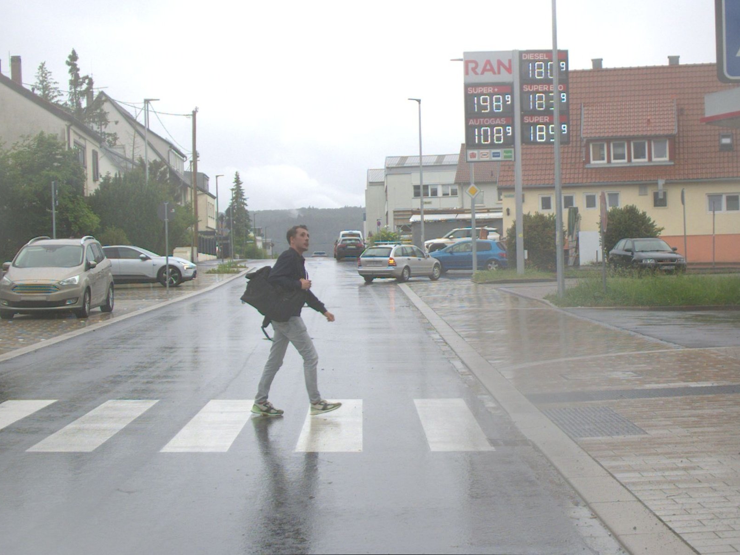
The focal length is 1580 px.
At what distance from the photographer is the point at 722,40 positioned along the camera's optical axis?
8.54m

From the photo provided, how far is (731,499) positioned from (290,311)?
5890 mm

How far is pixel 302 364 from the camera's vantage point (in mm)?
14110

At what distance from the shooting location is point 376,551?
26.6 feet

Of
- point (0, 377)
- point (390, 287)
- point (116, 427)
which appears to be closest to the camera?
point (116, 427)

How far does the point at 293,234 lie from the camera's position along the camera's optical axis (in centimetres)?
1424

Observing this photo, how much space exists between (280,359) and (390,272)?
44.2 meters

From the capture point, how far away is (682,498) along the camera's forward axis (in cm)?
922

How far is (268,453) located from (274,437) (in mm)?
185

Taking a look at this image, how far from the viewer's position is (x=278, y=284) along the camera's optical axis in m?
14.0

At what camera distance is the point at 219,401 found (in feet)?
50.4

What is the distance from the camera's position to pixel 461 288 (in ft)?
28.6

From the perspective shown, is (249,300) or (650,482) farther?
(249,300)

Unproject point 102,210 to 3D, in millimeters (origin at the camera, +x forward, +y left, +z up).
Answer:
(65167, 10989, 2745)

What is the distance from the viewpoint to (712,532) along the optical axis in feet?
27.6

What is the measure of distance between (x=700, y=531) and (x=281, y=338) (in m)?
6.43

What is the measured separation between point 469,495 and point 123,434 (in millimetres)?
4367

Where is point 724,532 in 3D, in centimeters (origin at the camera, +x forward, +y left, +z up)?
(838, -187, -134)

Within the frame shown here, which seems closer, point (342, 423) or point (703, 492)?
point (703, 492)

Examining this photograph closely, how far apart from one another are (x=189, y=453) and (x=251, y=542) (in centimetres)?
372

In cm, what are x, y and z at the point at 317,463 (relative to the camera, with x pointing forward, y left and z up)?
(1418, 47, -165)

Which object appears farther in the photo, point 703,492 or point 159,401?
point 159,401

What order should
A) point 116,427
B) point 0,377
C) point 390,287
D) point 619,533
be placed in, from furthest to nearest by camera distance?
point 390,287
point 0,377
point 116,427
point 619,533
